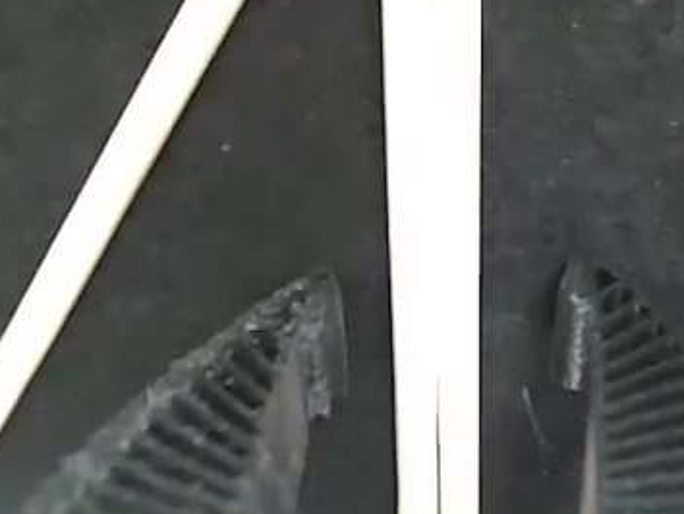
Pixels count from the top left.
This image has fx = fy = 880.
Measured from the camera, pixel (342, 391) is 130 millimeters away.
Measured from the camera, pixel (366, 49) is 112 millimeters away.
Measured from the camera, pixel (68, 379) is 129 millimeters away.
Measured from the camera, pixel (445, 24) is 110 millimeters away.
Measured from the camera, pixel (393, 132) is 116 millimeters away.
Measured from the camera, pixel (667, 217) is 118 millimeters away.
